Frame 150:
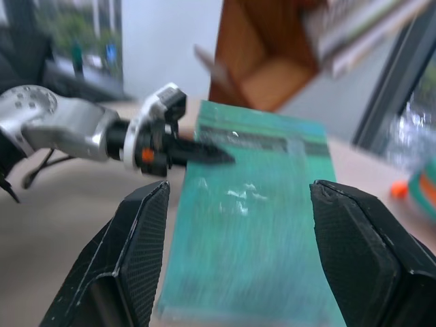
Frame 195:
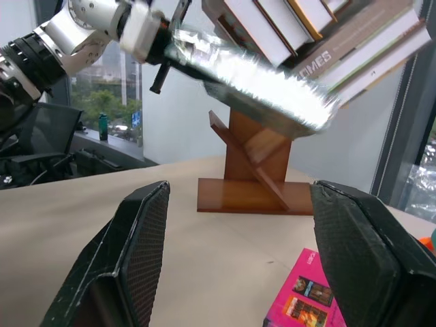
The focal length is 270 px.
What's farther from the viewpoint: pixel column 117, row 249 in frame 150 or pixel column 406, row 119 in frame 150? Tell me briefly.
Looks like pixel column 406, row 119 in frame 150.

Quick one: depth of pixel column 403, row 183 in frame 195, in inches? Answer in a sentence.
The depth is 27.4 in.

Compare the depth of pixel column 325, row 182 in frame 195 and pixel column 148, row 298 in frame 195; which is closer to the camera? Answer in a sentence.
The closer one is pixel column 148, row 298 in frame 195.

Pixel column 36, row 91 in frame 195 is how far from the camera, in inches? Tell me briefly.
Approximately 12.5 in.

